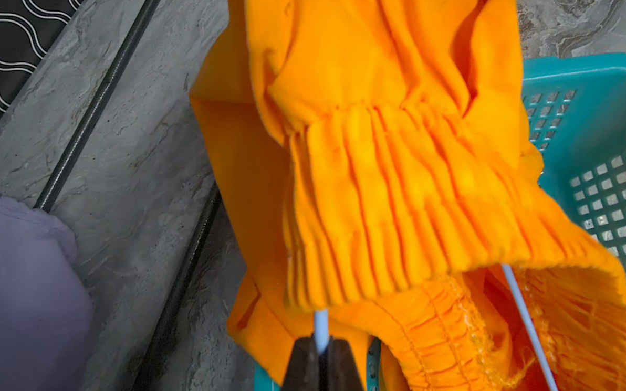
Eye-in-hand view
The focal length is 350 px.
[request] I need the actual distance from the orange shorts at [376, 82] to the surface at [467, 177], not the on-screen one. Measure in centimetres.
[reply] 3.6cm
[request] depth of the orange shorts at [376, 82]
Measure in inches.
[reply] 4.0in
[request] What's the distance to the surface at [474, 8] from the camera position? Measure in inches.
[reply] 4.2in
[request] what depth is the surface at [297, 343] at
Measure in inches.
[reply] 3.4in
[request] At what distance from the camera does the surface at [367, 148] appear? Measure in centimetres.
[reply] 9.6cm
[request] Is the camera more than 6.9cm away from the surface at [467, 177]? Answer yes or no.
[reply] yes
